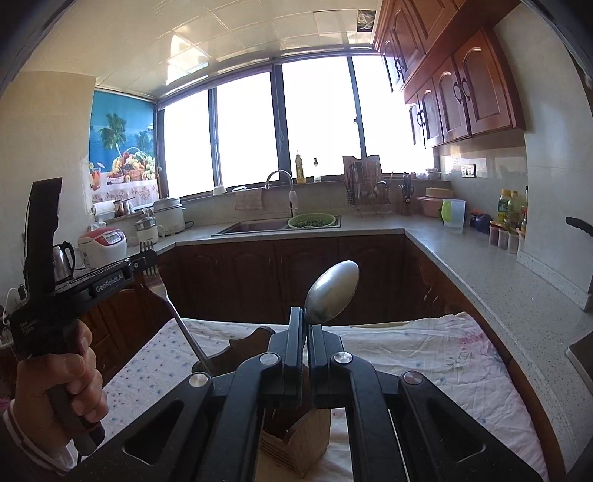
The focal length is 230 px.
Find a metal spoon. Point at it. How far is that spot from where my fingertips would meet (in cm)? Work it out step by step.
Where the fingertips would meet: pixel (303, 317), depth ≈ 12.9 cm
Metal spoon: pixel (330, 293), depth ≈ 10.5 cm
Ahead = object depth − fingertip depth = 10.5 − 12.9 = -2.4 cm
Right of the fingertips ≈ 1.2 cm
Down from the fingertips ≈ -1.8 cm
Straight-line distance = √(ahead² + right² + down²) = √((-2.4)² + 1.2² + (-1.8)²) = 3.2 cm
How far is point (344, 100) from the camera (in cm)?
157.1
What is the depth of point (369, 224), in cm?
126.5
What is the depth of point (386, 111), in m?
1.536
